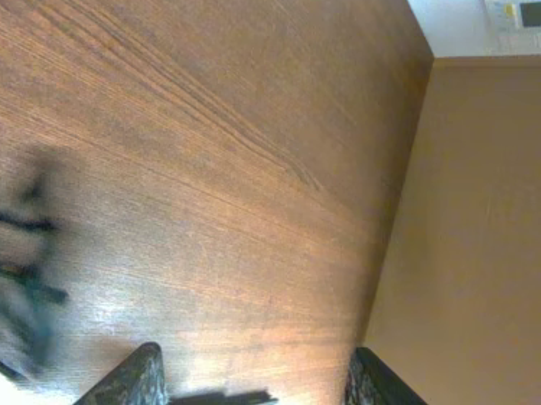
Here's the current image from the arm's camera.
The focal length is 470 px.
Looking at the spot at (283,190) and the spot at (341,254), the one further back is the spot at (341,254).
The camera sees the spot at (12,229) at a depth of 0.352 m.
Looking through the camera, the spot at (97,134) is about 0.399 m away.
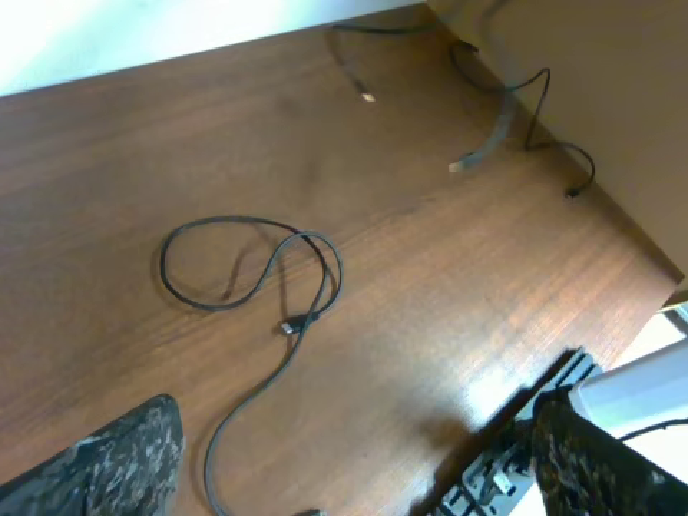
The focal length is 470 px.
Looking at the spot at (123,174) and the spot at (297,101), the one further back is the spot at (297,101).
The camera sees the spot at (178,359) at a depth of 0.544 m.
Looking through the camera, the spot at (662,297) is about 0.820 m away.
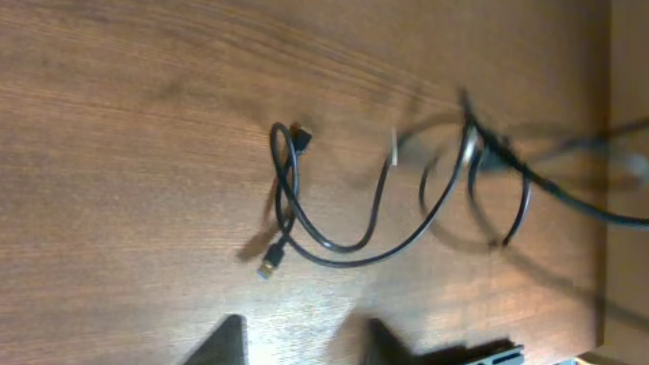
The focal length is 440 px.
Looking at the spot at (135,232) and the spot at (503,35), the one further back is the spot at (503,35).
The camera sees the spot at (95,130) at a depth of 0.316 m.
Looking through the camera, the spot at (82,107) is about 0.310 m away.
